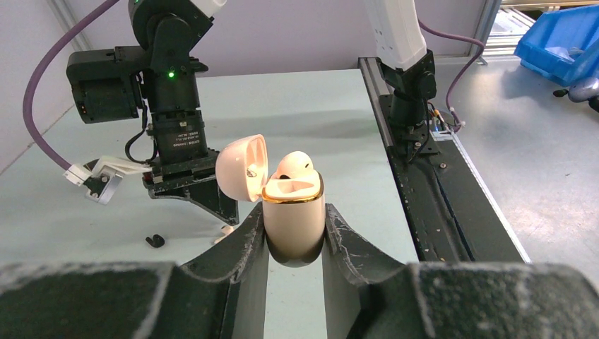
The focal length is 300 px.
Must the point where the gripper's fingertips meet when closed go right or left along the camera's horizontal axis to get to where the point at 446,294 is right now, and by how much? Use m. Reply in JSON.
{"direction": "right", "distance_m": 0.016}

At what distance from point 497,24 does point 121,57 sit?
1.076m

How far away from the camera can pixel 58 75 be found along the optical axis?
716 mm

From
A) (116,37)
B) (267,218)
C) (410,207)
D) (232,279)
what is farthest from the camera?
(116,37)

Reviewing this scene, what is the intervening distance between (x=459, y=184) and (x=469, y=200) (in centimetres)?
3.3

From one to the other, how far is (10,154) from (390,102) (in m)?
0.769

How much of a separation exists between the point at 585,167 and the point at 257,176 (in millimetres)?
589

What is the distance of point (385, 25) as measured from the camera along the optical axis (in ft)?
1.371

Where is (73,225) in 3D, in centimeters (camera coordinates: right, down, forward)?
(-34.7, 8.5, 45.6)

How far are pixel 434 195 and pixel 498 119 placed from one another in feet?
0.872

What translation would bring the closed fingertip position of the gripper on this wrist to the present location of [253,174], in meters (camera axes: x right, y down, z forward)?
(-0.017, -0.017, -0.029)

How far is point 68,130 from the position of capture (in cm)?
65.0

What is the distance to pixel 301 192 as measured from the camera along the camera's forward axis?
10.4 centimetres

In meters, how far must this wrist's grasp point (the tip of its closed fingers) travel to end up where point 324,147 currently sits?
0.416

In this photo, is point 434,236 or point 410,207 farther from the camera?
point 410,207

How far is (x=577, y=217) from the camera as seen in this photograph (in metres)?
0.411

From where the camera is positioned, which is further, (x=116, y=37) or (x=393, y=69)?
(x=116, y=37)

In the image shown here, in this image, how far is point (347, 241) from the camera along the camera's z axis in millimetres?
93

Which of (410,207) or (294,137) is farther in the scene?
(294,137)

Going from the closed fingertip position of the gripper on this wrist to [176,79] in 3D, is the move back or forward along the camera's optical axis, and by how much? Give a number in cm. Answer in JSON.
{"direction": "forward", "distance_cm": 17.6}

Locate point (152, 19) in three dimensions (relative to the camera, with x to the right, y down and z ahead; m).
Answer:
(-0.139, -0.140, 0.280)

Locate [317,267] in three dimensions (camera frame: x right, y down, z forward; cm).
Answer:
(2.0, 12.3, 38.5)

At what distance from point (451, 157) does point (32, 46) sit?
884mm

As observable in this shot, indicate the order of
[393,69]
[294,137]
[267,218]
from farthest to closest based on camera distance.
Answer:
[294,137] → [393,69] → [267,218]

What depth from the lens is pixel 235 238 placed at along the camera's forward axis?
3.79 inches

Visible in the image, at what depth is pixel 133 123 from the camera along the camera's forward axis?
65.3 cm

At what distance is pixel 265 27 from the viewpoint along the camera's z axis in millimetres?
760
